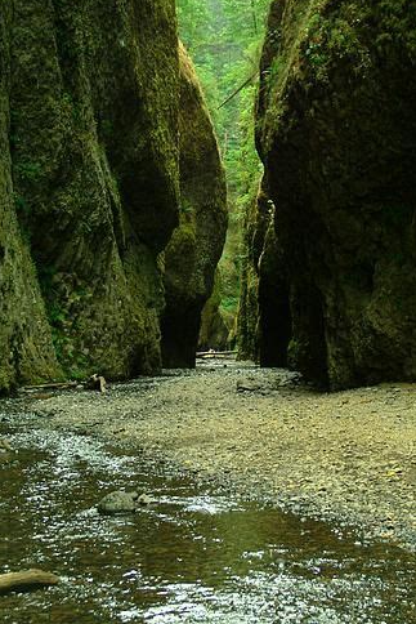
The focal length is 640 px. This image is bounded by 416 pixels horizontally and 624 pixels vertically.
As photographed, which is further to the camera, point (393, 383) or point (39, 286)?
point (39, 286)

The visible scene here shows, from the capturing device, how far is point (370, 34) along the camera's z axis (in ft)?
33.0

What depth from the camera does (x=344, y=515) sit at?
406cm

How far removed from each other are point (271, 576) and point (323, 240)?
32.5ft

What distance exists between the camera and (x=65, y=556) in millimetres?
3342

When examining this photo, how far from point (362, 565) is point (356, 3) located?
385 inches

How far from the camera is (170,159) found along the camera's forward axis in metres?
20.9

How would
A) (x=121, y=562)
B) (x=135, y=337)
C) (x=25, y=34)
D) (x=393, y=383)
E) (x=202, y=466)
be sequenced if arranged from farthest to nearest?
1. (x=135, y=337)
2. (x=25, y=34)
3. (x=393, y=383)
4. (x=202, y=466)
5. (x=121, y=562)

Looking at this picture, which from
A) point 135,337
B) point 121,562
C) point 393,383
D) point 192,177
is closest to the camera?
point 121,562

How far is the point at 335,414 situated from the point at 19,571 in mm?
5611

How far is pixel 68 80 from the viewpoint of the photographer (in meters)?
15.2

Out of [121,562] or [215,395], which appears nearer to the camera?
[121,562]

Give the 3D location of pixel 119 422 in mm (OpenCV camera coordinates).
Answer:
(-1157, 1436, 8392)

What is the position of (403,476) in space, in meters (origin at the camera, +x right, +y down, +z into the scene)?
(1.48, 1.24, 4.79)

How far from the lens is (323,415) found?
26.5ft

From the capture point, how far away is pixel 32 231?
13878 millimetres

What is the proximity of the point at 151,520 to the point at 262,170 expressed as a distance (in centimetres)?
2363

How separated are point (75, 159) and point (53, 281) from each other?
2931mm

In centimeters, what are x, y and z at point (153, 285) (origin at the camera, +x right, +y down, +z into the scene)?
(-177, -87, 2109)

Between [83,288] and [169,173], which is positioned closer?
[83,288]

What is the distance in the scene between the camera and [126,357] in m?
17.2

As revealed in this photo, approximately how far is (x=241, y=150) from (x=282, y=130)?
67.5 feet

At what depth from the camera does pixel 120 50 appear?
1723 cm
